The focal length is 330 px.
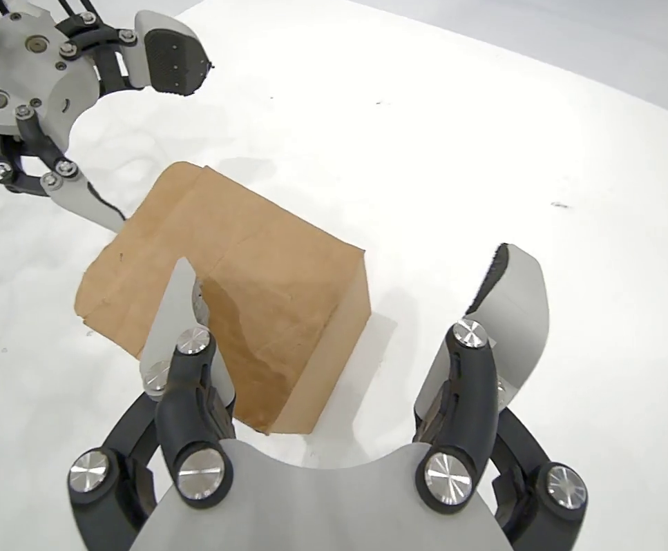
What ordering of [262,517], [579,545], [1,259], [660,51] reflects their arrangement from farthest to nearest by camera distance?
1. [660,51]
2. [1,259]
3. [579,545]
4. [262,517]

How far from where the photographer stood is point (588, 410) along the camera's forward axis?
0.570ft

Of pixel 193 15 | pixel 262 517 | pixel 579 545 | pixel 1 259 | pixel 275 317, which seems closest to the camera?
pixel 262 517

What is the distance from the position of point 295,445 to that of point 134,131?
34.3 cm

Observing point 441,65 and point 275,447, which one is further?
point 441,65

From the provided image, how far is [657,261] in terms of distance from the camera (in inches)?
7.93

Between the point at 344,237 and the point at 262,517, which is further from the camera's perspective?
the point at 344,237

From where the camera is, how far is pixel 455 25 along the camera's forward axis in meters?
1.473

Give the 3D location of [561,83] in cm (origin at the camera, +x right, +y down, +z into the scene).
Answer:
(20.4, -17.2, 28.2)

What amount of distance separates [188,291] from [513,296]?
0.312ft

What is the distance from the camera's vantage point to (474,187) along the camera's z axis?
0.809 ft

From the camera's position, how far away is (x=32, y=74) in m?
0.165

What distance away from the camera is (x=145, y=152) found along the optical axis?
12.63 inches

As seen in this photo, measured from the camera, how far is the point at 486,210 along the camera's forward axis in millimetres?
236

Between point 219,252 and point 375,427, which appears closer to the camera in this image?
point 219,252

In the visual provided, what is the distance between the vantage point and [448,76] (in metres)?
0.308

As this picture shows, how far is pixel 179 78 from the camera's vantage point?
21.8cm

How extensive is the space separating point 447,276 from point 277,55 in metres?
0.322

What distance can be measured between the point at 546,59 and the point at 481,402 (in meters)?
1.725

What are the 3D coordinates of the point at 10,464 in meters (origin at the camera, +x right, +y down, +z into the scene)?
(-0.206, 0.121, 0.207)

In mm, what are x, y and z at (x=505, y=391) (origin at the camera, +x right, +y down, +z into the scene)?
(41, 30, 83)

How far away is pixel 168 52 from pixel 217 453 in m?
0.232

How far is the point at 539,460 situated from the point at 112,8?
10.015 ft
